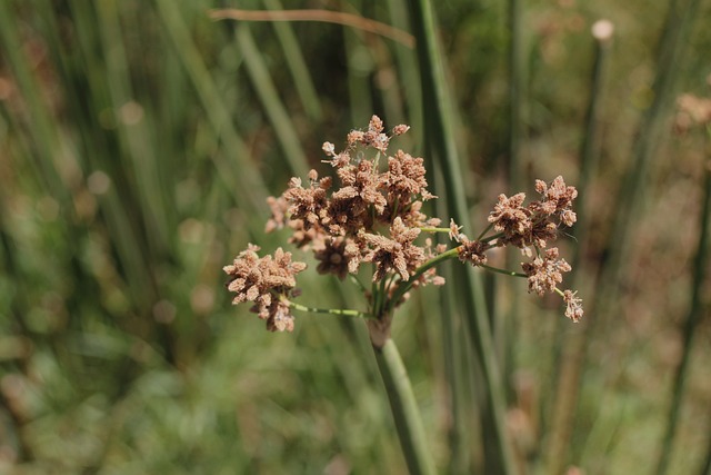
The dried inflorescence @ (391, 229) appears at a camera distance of 0.226 m.
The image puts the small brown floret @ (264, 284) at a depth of 0.229 m.
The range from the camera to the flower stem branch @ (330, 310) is 0.239 m.
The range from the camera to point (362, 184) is 0.223 m.
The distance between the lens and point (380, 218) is 0.235 m.
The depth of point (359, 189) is 0.224 m.
